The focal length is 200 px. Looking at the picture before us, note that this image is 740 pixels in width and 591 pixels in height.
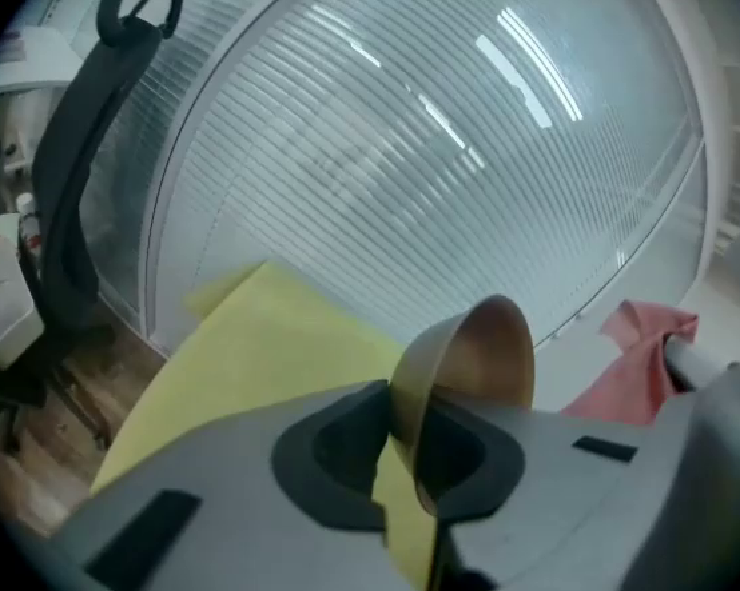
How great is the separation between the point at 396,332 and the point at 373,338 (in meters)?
0.083

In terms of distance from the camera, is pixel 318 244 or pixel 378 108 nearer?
pixel 378 108

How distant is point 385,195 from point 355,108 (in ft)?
0.529

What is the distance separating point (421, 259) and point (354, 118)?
0.972 feet

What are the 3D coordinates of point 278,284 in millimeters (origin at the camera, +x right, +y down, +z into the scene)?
(-174, -19, 369)

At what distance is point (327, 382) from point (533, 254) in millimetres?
508

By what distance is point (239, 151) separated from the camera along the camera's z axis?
0.998ft

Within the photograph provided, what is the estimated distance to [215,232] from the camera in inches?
15.45

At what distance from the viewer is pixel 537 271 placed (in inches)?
15.80

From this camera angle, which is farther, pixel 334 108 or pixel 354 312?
pixel 354 312

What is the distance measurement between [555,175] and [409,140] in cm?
31.8

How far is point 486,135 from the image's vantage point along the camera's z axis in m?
0.261

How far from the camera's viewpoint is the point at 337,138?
29.1 centimetres

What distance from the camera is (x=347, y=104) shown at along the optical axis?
25.6 centimetres

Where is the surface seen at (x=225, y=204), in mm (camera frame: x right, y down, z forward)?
(-311, -187, 360)

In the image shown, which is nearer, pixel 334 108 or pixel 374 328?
pixel 334 108

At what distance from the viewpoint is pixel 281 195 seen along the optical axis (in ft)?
1.151

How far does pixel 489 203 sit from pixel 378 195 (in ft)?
0.717

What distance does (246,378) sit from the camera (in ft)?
0.719

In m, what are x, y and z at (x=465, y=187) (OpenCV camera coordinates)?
(0.176, -0.202, 0.320)

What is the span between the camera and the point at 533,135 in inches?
9.56
